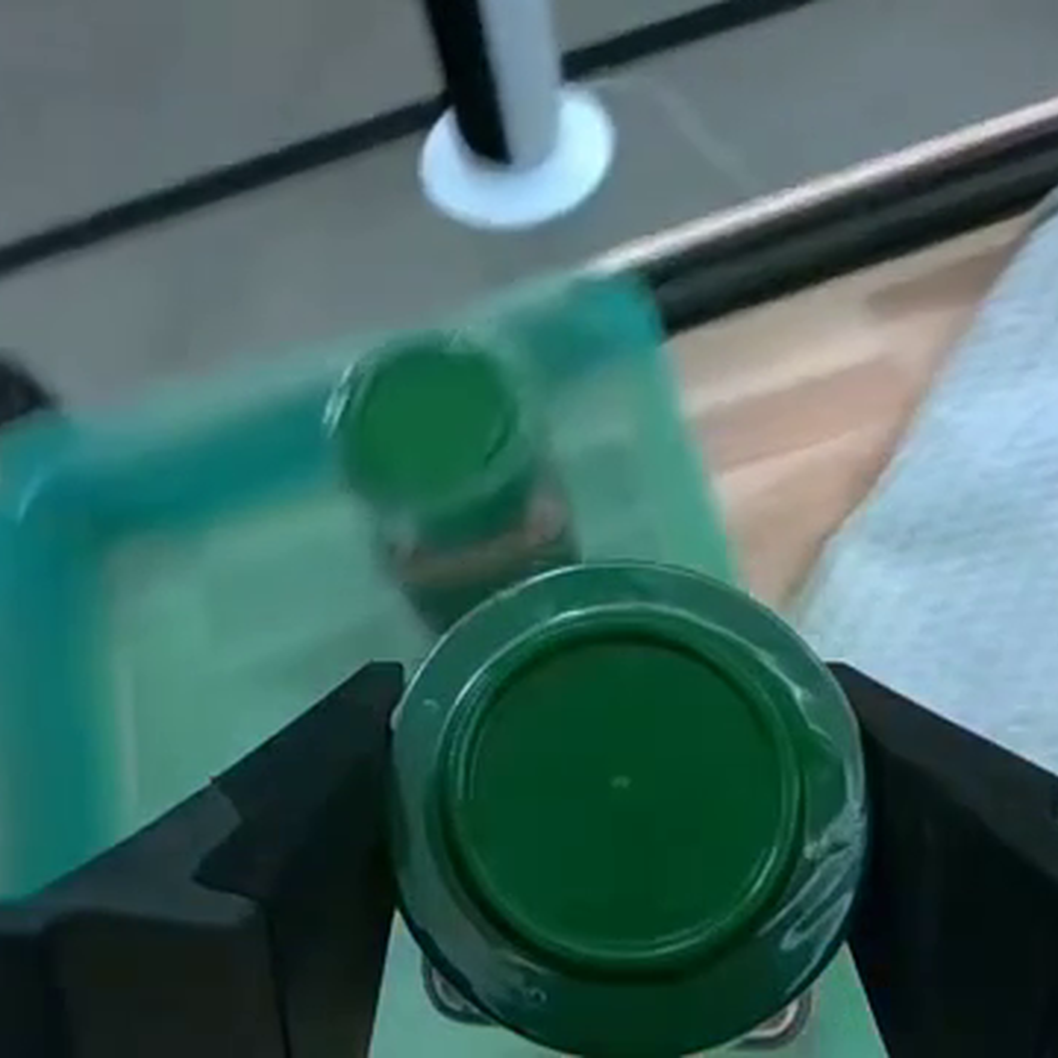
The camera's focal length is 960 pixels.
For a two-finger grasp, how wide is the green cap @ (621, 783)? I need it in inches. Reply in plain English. 1.3 inches wide.
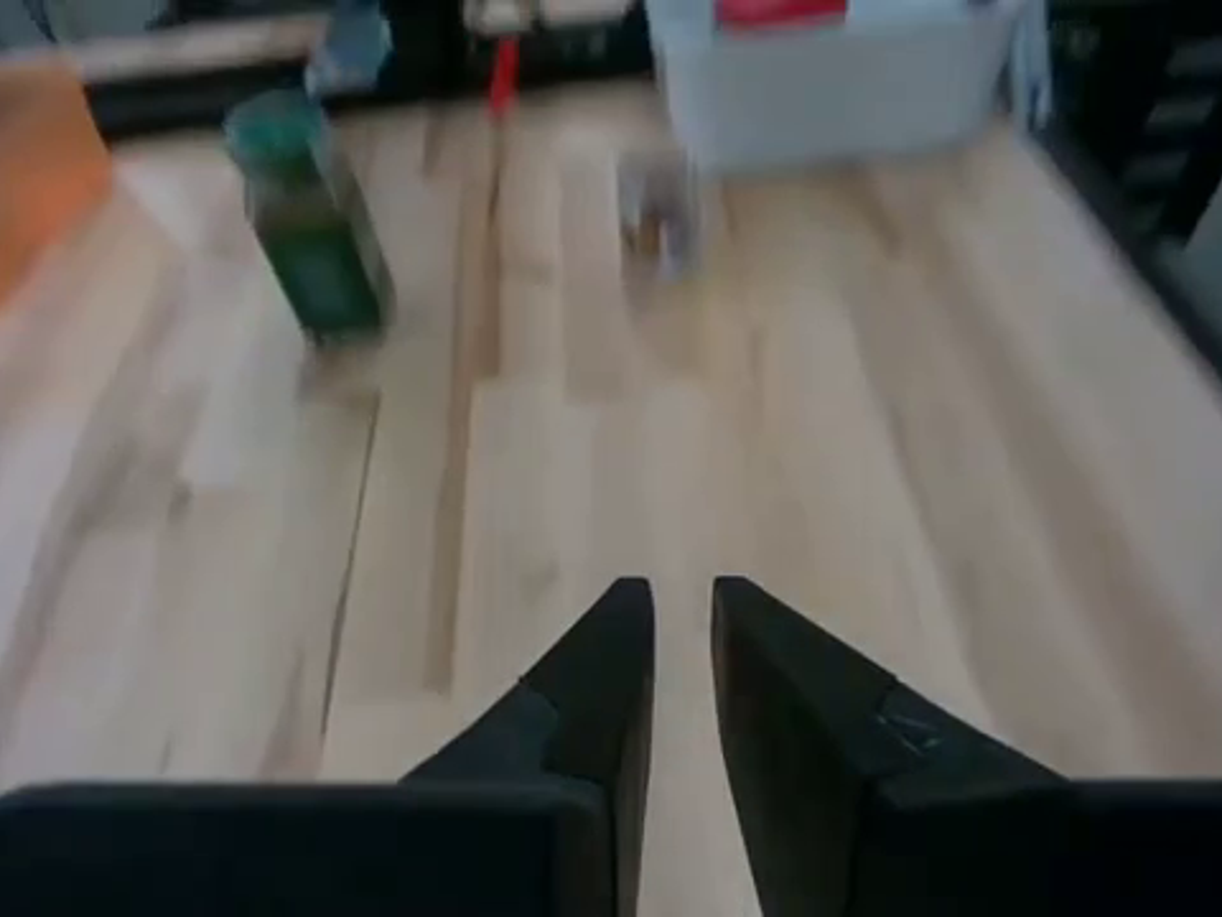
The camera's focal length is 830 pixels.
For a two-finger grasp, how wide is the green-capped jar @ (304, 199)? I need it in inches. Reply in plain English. 1.9 inches wide.
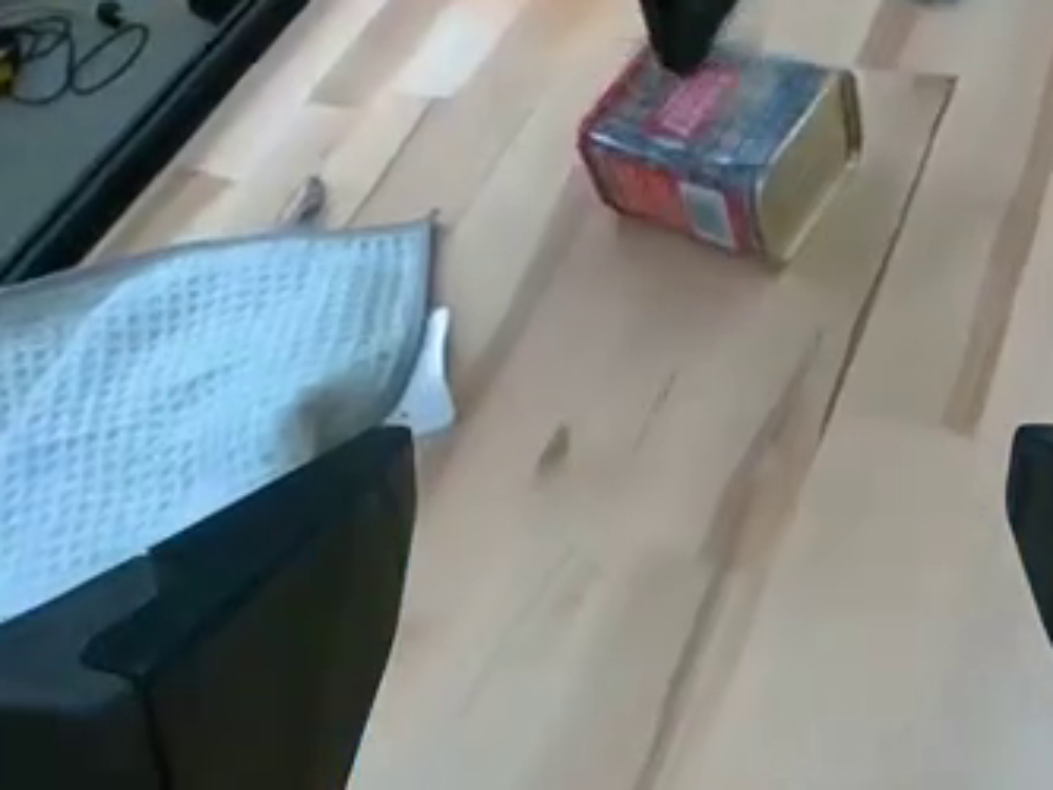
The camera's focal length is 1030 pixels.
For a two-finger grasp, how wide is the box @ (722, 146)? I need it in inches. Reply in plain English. 3.7 inches wide.
